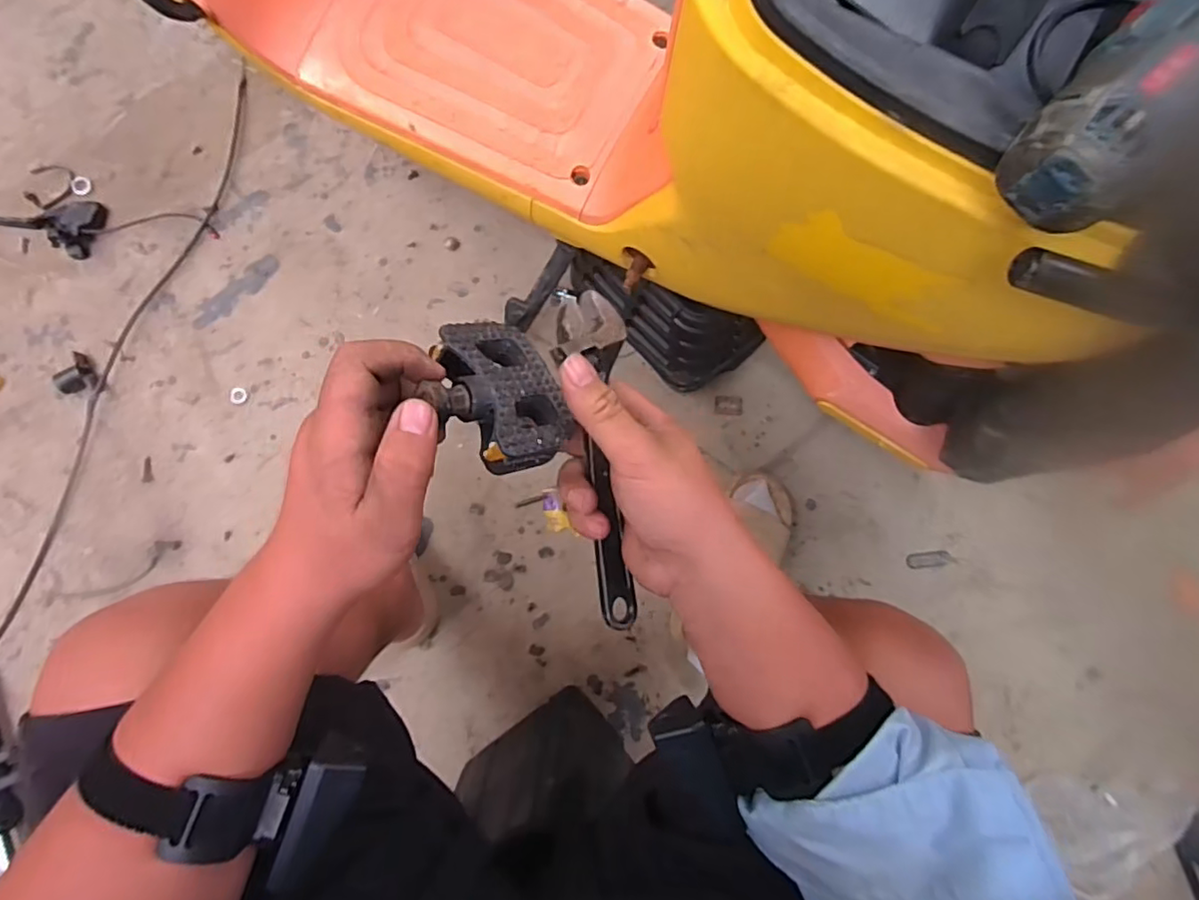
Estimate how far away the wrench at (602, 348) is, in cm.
35.8
